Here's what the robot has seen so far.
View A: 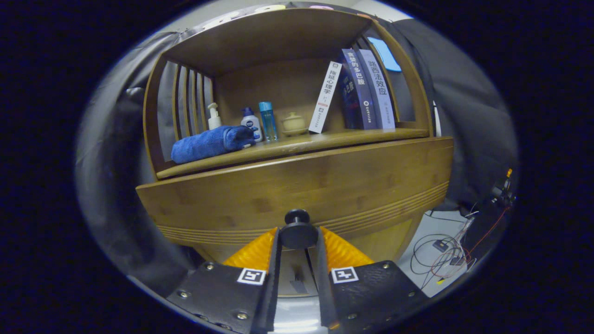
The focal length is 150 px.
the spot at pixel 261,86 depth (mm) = 455
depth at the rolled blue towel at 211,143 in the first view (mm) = 238
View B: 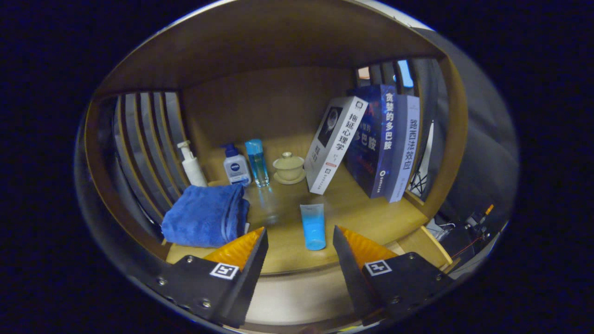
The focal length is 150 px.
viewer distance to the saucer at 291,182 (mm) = 376
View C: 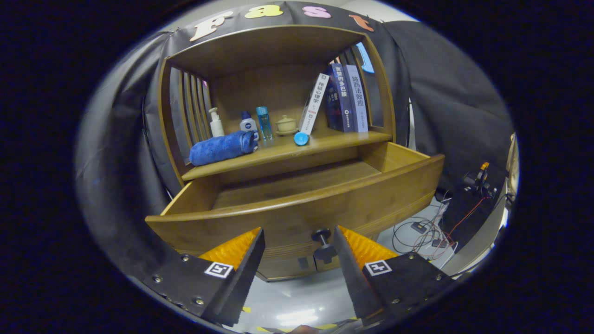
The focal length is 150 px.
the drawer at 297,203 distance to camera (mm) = 159
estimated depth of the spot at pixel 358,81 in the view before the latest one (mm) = 355
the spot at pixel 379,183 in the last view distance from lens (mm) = 174
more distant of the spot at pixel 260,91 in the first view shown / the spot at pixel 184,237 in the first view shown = spot at pixel 260,91 in the first view shown
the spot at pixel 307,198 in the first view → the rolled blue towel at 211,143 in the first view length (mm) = 210
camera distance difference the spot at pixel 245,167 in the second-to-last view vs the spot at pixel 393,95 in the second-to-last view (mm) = 183
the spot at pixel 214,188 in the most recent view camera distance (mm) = 404
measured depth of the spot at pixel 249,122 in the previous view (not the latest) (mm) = 376
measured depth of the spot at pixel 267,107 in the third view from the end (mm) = 411
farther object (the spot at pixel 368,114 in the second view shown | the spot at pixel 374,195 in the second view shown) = spot at pixel 374,195 in the second view shown
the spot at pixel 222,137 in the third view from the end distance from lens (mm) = 241
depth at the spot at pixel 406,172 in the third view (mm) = 179
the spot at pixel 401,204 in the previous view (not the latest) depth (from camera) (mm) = 271
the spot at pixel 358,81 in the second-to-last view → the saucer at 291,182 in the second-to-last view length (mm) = 400
